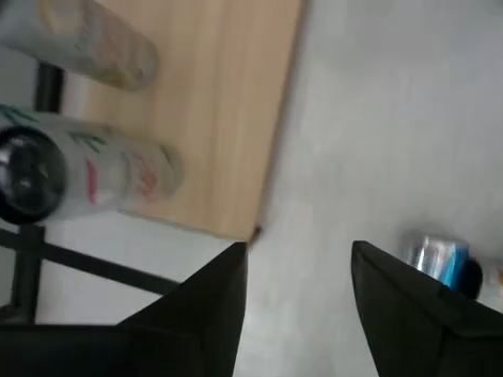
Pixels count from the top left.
Prompt: To crop the tall can @ (61,174) out of the photo while keeping the blue-and-silver can @ (436,252), which edge should you trim from: top or bottom?
Response: top

Prompt: If the blue-and-silver can @ (436,252) were in the middle of the frame, which direction, left or right, would the camera turn to put the tall can @ (61,174) there instead?
Response: left

Prompt: Suppose this picture is shown in a mirrored, selfie-style preview. Does the tall can @ (61,174) appear on the right or left side of the blue-and-silver can @ (436,252)?
Response: right

Prompt: If a robot cleared objects in order of distance from the camera, farthest first, would the blue-and-silver can @ (436,252) be cleared before the tall can @ (61,174)?
Response: yes

